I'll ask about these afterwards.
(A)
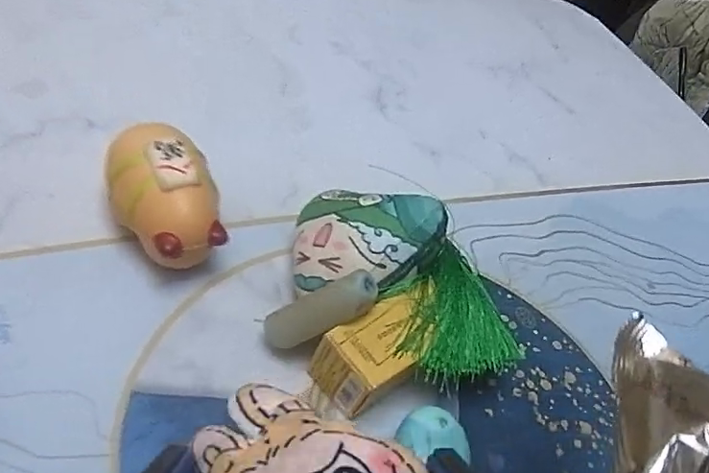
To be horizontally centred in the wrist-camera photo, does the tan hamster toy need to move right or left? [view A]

Right

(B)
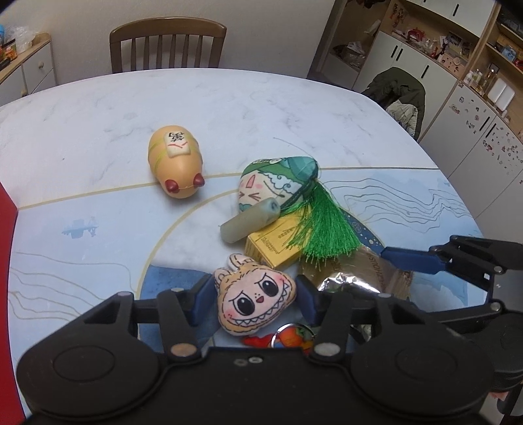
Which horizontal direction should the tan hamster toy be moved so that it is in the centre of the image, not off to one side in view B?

Right

